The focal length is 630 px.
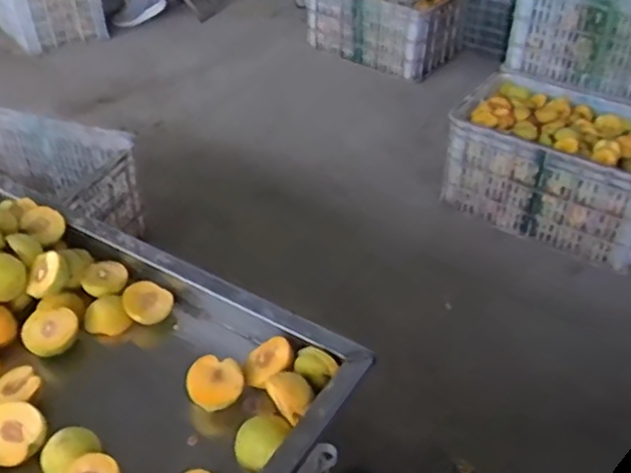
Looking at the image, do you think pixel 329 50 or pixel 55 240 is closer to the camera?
pixel 55 240

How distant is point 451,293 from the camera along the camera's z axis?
4.961 feet

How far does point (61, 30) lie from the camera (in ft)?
8.787

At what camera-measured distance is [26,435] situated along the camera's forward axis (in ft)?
2.222

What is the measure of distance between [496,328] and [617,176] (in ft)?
1.413

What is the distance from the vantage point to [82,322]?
83.0 centimetres

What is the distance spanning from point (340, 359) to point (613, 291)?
997 mm

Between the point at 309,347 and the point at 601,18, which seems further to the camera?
the point at 601,18

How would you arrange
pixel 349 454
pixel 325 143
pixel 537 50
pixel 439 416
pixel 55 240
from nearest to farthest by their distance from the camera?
pixel 55 240
pixel 349 454
pixel 439 416
pixel 537 50
pixel 325 143

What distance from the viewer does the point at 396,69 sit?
2330mm

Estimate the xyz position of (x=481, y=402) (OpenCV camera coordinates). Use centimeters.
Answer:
(33.4, 33.6, 126.7)

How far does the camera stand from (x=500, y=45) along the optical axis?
2.369 m

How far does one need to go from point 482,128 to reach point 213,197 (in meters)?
0.932

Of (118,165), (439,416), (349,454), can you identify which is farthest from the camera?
(118,165)

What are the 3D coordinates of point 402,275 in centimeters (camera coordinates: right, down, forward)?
(21.3, 9.4, 153.7)

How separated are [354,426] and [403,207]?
2.559 feet

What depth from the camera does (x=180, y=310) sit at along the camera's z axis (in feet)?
2.848

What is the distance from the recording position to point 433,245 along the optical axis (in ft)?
5.582

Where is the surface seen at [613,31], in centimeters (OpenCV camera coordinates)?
(70.7, -48.7, 147.2)

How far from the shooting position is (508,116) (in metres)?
1.553

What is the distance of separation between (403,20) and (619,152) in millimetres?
1038

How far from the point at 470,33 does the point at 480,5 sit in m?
0.105

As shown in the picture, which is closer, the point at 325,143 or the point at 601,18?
the point at 601,18
